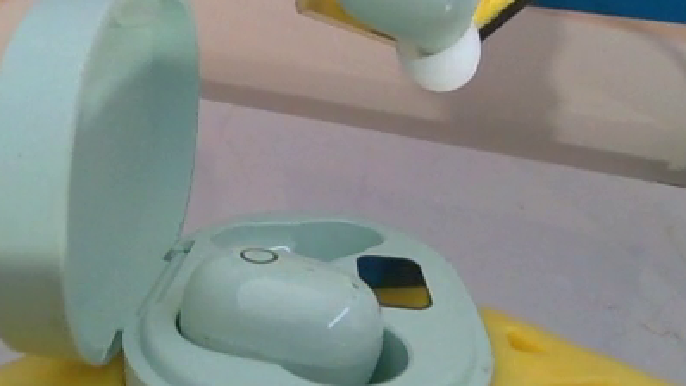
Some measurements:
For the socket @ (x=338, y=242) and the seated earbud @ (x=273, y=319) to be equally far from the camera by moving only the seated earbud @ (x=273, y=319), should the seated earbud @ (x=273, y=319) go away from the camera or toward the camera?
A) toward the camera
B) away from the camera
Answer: B
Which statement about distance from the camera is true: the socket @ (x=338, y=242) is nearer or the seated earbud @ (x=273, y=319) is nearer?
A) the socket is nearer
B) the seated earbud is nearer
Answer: B
